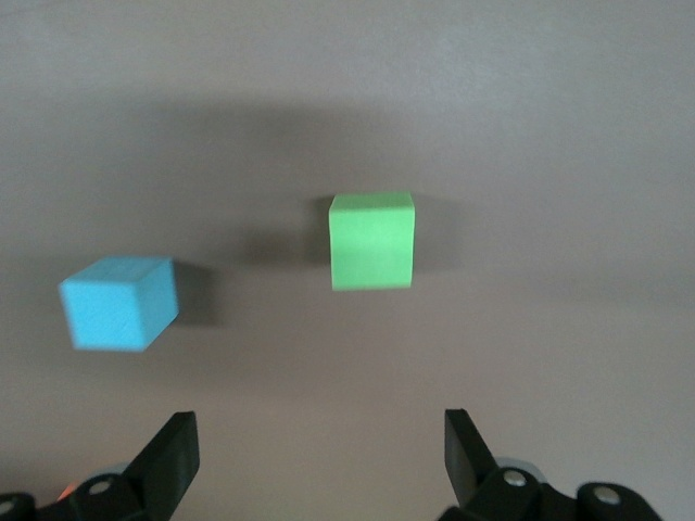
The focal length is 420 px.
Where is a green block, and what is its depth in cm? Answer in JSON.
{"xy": [373, 225], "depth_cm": 29.3}
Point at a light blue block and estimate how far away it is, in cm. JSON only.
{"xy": [119, 303], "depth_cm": 32.5}
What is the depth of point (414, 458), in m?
0.442
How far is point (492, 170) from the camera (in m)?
0.331
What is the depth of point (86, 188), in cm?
35.6
